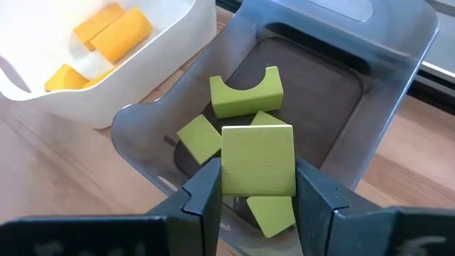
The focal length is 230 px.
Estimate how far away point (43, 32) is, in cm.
24.6
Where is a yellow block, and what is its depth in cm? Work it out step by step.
Location: (130, 28)
Opposite edges: (101, 53), (144, 16)
Size in pixels = sqrt((144 - 101)**2 + (53 - 16)**2) = 57 px
Physical size ~ 6.1 cm
Distance from the camera = focal length * physical size / size in pixels = 230 * 6.1 / 57 = 24.6 cm
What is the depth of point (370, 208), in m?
0.06
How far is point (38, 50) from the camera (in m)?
0.25
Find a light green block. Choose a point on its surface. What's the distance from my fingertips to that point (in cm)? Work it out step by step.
Where the fingertips would meet: pixel (254, 168), depth ~ 10.9 cm
Light green block: pixel (234, 102), depth ~ 19.3 cm
Ahead = object depth - fingertip depth = 19.3 - 10.9 = 8.4 cm
Right of the fingertips ~ -0.8 cm
Down from the fingertips ~ -4.1 cm
Straight-line distance = sqrt(ahead**2 + right**2 + down**2) = sqrt(8.4**2 + (-0.8)**2 + (-4.1)**2) = 9.4 cm
